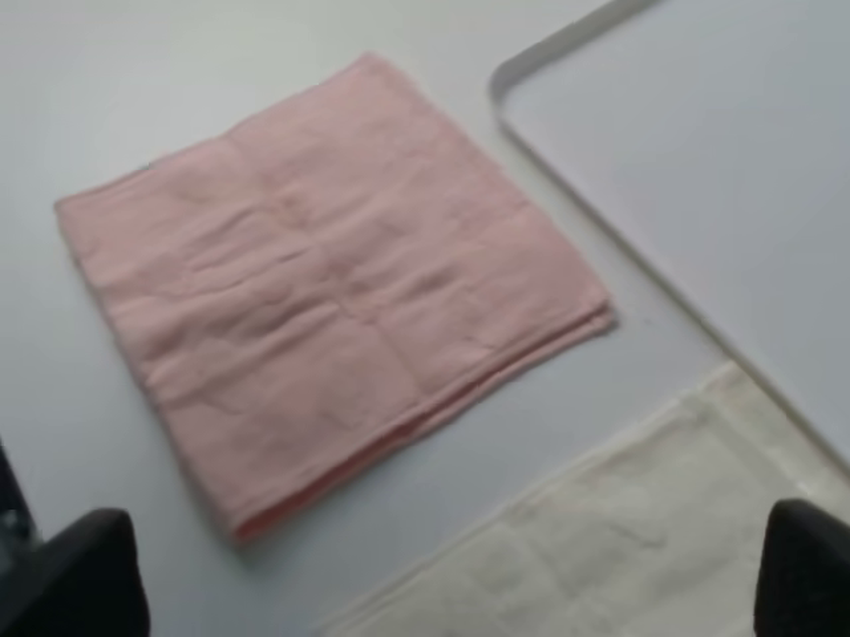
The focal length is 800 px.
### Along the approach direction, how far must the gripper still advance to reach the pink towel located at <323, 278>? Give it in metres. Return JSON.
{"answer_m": 0.333}

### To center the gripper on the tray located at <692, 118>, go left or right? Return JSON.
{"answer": "right"}

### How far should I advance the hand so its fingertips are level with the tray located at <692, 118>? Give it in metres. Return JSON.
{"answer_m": 0.401}

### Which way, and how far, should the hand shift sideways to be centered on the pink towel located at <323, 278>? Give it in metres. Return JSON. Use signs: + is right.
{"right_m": -0.060}

